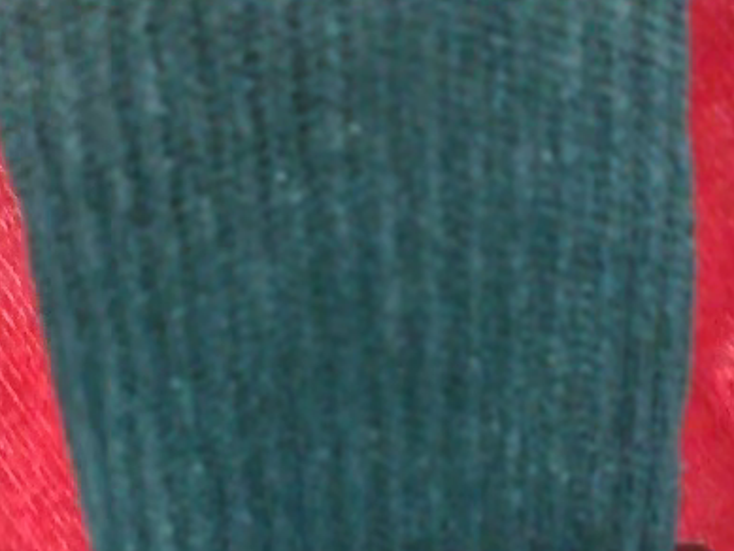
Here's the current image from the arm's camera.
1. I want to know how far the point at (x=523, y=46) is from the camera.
Roughly 82 mm.
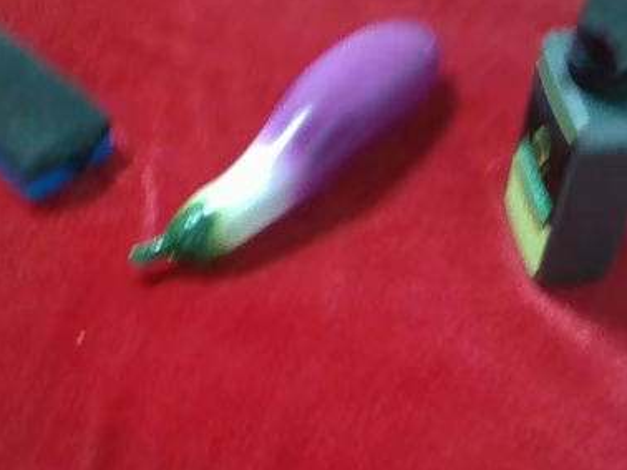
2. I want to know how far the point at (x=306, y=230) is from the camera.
Roughly 474 mm.
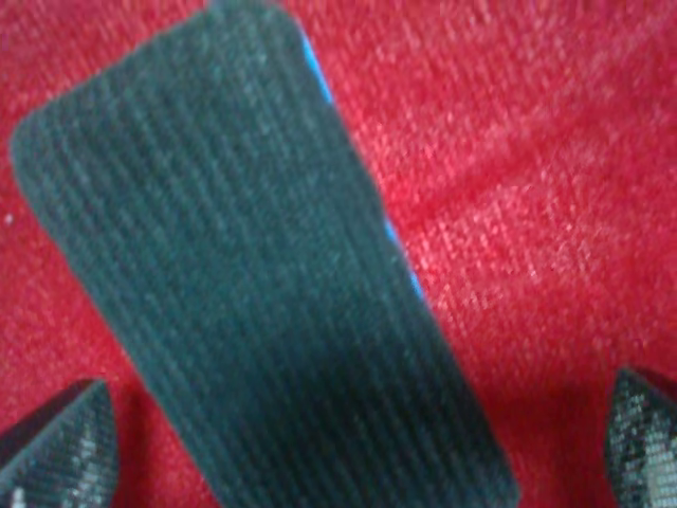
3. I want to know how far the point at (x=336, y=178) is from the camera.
Roughly 104 mm.
